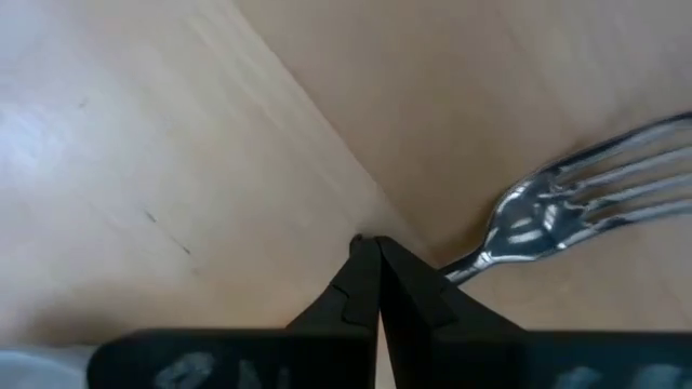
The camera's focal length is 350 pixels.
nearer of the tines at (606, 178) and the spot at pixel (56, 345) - the tines at (606, 178)
